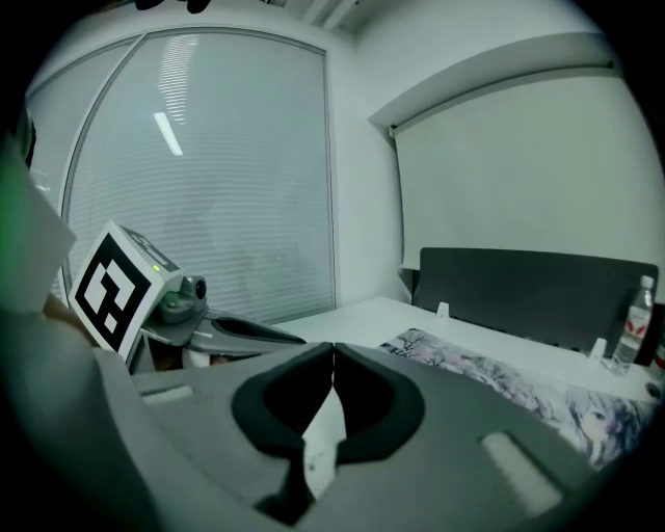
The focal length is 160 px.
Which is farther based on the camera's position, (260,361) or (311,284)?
(311,284)

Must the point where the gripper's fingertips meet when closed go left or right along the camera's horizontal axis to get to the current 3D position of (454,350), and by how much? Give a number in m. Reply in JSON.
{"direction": "right", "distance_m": 0.318}

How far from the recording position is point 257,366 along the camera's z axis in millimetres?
65

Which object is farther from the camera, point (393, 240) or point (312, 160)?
point (393, 240)

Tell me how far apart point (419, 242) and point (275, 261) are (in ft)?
2.23

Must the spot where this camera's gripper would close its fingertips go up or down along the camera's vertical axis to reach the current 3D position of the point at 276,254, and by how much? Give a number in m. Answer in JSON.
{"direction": "up", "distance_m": 0.090}

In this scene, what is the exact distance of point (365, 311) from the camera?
639mm

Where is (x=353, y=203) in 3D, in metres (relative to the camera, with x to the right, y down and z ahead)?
(0.090, -0.278, 0.689)

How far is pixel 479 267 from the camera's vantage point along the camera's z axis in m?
0.38

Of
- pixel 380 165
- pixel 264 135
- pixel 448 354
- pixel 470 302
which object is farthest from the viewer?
pixel 380 165

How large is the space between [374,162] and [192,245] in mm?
892

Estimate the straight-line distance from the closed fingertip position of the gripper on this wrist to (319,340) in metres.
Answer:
0.38

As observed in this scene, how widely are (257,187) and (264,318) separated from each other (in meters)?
0.50

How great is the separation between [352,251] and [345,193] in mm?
264

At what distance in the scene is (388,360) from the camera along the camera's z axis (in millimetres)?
76

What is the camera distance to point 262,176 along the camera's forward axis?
1.685 feet

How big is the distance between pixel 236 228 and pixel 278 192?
20.6 centimetres

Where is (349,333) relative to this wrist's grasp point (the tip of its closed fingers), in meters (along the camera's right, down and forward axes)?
(0.057, 0.167, 0.367)

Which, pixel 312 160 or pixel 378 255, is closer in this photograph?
pixel 312 160

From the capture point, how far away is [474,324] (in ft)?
1.32

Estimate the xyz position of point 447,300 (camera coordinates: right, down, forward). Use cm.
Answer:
(40.6, 13.3, 48.5)

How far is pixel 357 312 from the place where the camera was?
2.089ft

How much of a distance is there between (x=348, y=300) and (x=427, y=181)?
27.31 inches

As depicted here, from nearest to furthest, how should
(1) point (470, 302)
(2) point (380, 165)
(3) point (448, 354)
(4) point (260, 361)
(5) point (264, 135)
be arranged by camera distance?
(4) point (260, 361) < (3) point (448, 354) < (1) point (470, 302) < (5) point (264, 135) < (2) point (380, 165)

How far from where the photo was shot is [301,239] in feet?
2.03

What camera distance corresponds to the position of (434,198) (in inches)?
24.77

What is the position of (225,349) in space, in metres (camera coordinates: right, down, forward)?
(-0.080, 0.064, 0.095)
